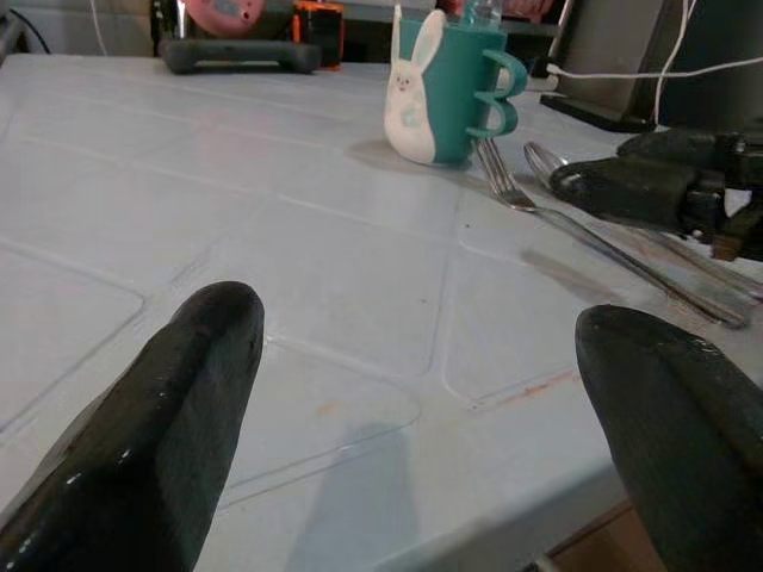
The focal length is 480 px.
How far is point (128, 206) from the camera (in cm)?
25.5
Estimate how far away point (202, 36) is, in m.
0.649
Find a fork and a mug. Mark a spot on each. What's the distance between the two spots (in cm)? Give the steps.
Fork: pixel (502, 181), depth ≈ 32.6 cm
Mug: pixel (444, 94), depth ≈ 32.5 cm
Gap in the image plane ≈ 7.1 cm
Depth gap = 32.6 − 32.5 = 0.1 cm
Straight-line distance = √(gap in the image plane² + depth gap²) = √(7.1² + 0.1²) = 7.1 cm
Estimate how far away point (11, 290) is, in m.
0.184
